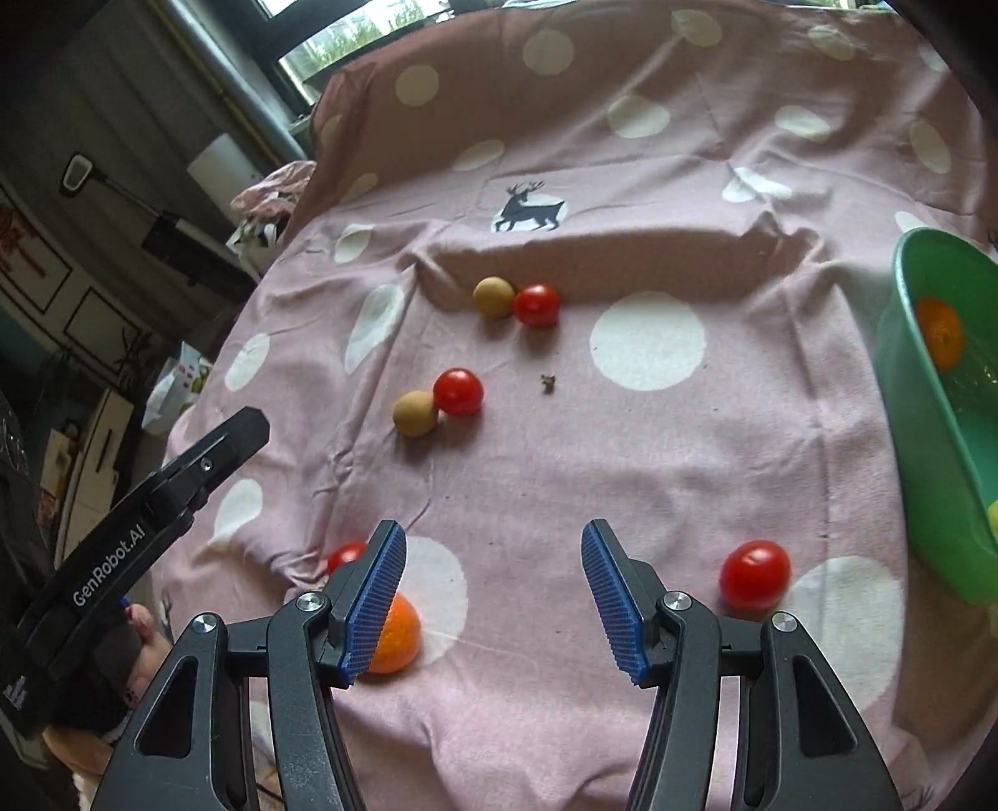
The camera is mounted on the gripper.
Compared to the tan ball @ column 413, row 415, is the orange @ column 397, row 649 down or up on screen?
down
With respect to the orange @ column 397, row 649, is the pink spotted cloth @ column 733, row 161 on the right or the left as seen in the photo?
right
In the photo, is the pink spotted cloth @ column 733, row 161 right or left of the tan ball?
right
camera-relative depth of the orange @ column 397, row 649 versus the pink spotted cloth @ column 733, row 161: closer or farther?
closer
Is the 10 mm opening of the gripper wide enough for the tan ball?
no
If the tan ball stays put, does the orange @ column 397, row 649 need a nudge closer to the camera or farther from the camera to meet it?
farther
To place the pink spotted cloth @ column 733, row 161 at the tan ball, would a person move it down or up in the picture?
down
